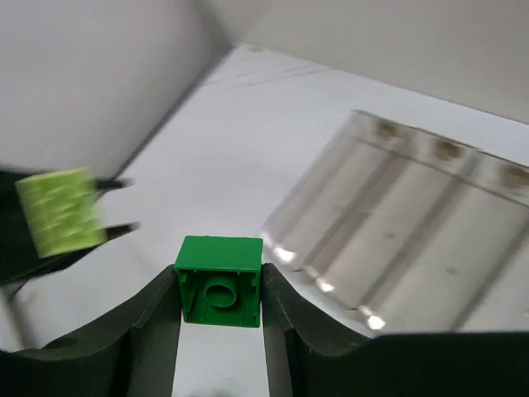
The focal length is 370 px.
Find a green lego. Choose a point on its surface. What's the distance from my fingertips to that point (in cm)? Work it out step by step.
Where the fingertips would meet: pixel (222, 271), depth ≈ 14.9 cm
Green lego: pixel (218, 268), depth ≈ 12.9 cm
Ahead = object depth - fingertip depth = 12.9 - 14.9 = -2.0 cm
Right of the fingertips ≈ -0.1 cm
Down from the fingertips ≈ -0.4 cm
Straight-line distance = √(ahead² + right² + down²) = √((-2.0)² + (-0.1)² + (-0.4)²) = 2.0 cm
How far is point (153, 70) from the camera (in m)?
0.79
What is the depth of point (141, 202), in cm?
68.3
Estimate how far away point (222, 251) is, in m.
0.14
